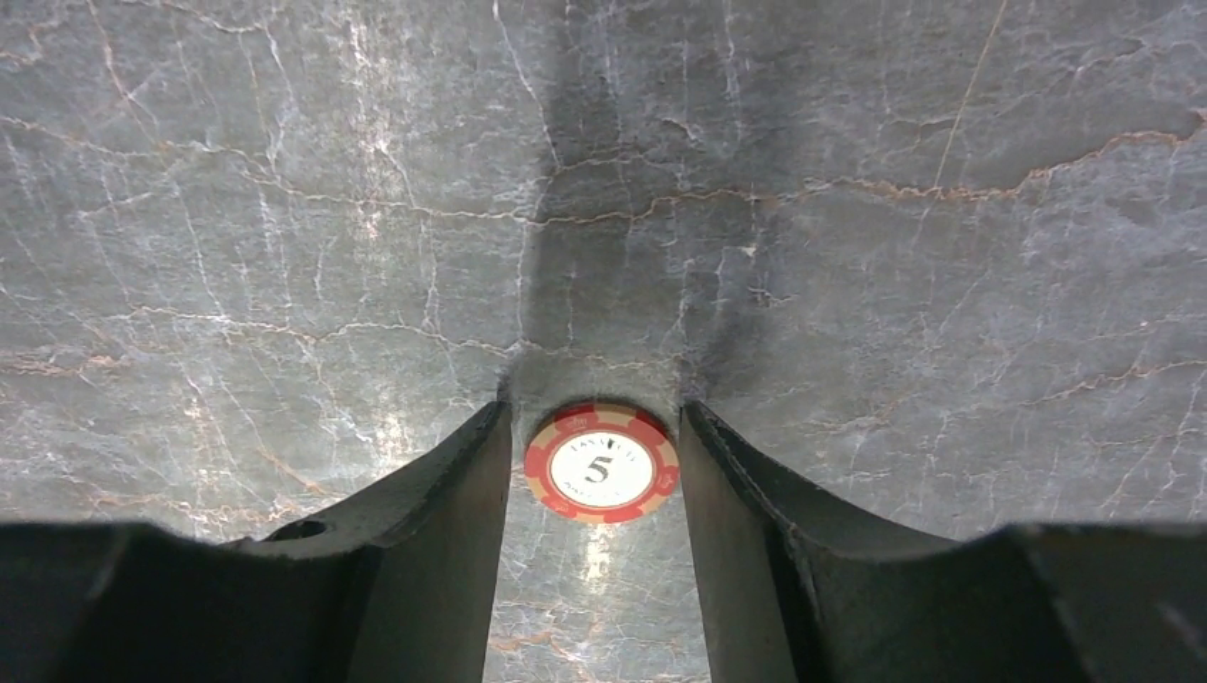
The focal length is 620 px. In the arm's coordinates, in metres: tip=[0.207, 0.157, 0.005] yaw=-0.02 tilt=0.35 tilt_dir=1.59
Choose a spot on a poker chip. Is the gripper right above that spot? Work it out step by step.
Poker chip: at (599, 464)
Going straight down, the gripper lands at: (593, 412)
Gap right in the image: about 0.002 m
Gap up in the image: about -0.013 m
Image right, in the arm's axes = (cos(yaw), sin(yaw)) = (cos(-0.02), sin(-0.02)) = (1.000, -0.020)
Image up, in the arm's axes = (-sin(yaw), cos(yaw)) = (0.020, 1.000)
Move = gap right * image right + gap up * image up = 0.002 * (1.000, -0.020) + (-0.013) * (0.020, 1.000) = (0.002, -0.013) m
New position = tip + move = (0.207, 0.157) + (0.002, -0.013) = (0.209, 0.144) m
Length of the move = sqrt(0.002^2 + (-0.013)^2) = 0.013 m
Lined up (within 0.02 m)? 0.013 < 0.02, so yes
